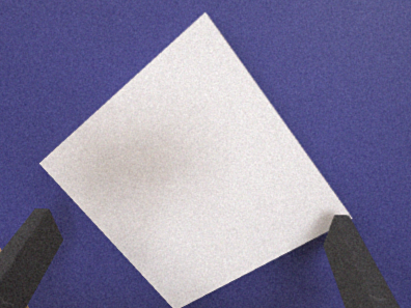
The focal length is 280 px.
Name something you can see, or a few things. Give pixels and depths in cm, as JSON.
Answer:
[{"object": "tile", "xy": [194, 171], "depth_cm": 11.8}]

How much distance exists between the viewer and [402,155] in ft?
0.352

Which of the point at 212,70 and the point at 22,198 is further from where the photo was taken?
the point at 22,198

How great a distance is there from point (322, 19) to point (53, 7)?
10.1 centimetres

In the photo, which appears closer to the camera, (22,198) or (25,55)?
(25,55)

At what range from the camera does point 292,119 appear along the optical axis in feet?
0.363

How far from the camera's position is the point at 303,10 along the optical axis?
9.9 cm

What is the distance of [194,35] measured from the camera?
0.336 ft

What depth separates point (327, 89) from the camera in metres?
0.105

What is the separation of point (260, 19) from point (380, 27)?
0.041 metres

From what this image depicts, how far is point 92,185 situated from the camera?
0.424 feet

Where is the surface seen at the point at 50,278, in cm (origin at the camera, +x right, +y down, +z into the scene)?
(-8.5, 6.9, 15.9)

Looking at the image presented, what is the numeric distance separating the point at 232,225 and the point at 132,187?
0.047m

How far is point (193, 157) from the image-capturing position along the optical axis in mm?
117

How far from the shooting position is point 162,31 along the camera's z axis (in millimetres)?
109

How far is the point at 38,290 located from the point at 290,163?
0.513 feet

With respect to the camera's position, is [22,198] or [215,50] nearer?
[215,50]

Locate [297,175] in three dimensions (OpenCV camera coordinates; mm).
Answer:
(37, 9, 111)
